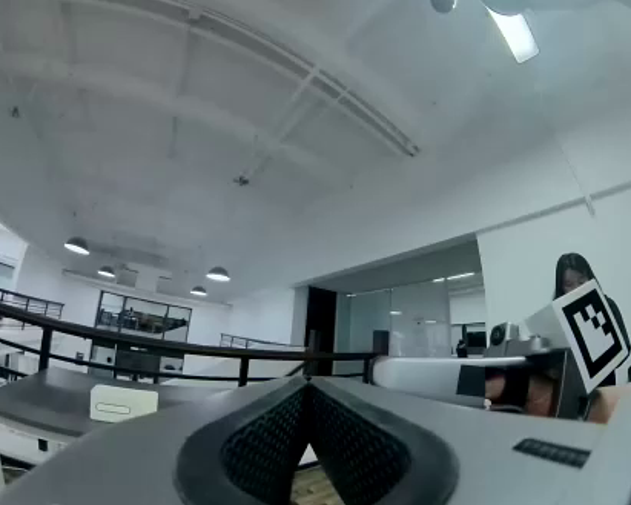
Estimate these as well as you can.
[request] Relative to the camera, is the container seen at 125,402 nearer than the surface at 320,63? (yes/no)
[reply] yes
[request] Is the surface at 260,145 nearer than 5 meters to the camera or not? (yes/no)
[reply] yes
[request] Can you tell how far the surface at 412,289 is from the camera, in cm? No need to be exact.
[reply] 456
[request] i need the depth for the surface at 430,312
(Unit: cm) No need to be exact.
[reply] 411
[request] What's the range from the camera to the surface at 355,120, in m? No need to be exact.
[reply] 2.39
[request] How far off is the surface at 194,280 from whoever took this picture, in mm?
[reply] 6435
